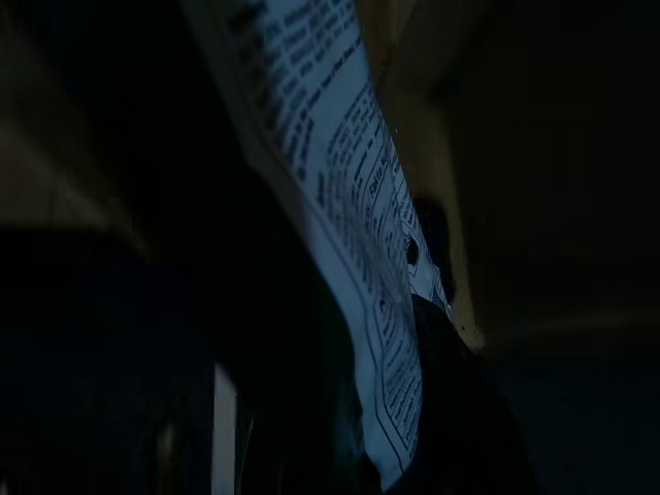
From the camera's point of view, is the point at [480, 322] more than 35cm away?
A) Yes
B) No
A) Yes
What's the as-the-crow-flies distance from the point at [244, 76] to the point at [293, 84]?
0.8cm.
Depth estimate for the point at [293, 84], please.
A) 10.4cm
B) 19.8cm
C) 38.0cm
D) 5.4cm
D) 5.4cm
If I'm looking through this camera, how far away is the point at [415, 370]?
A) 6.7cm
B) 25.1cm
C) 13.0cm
A) 6.7cm
